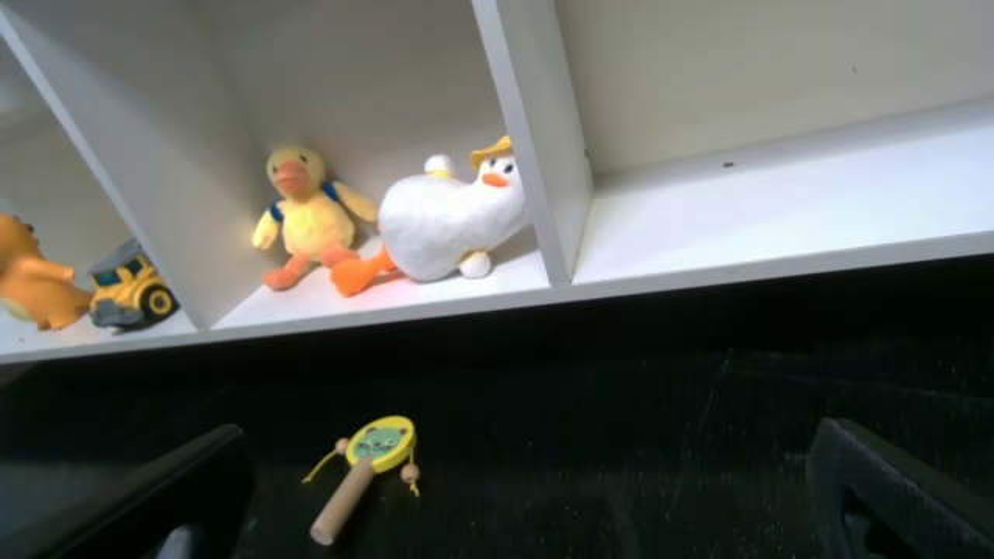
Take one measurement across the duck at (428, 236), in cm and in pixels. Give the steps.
Real span: about 7.5 cm
Opposite edges: (413, 177), (439, 278)
Apparent span = sqrt((439 - 413)^2 + (278 - 177)^2) = 104 px
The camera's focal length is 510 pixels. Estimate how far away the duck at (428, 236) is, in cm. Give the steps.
Depth = focal length * real span / apparent span = 510 * 7.5 / 104 = 36.8 cm
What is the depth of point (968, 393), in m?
0.268
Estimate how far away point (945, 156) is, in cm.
32.5
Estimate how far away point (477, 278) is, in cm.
35.8
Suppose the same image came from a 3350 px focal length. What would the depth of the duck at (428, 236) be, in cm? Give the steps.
Depth = focal length * real span / apparent span = 3350 * 7.5 / 104 = 241.6 cm
